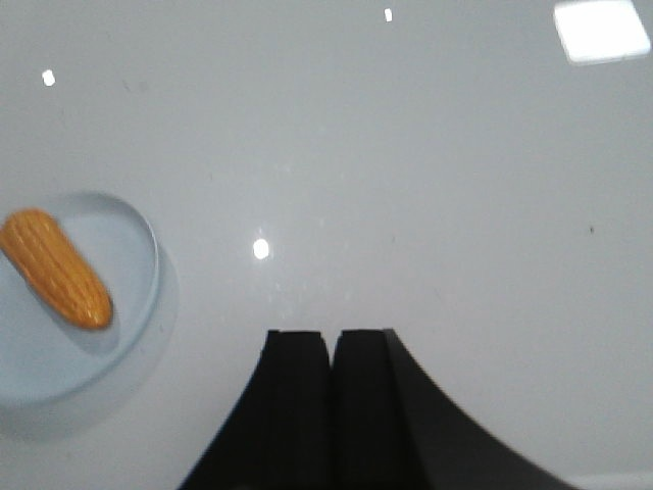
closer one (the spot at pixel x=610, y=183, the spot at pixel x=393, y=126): the spot at pixel x=610, y=183
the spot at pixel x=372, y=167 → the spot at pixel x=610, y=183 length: 20cm
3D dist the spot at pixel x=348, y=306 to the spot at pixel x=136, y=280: 19cm
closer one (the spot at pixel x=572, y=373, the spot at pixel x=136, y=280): the spot at pixel x=572, y=373
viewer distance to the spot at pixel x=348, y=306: 39cm
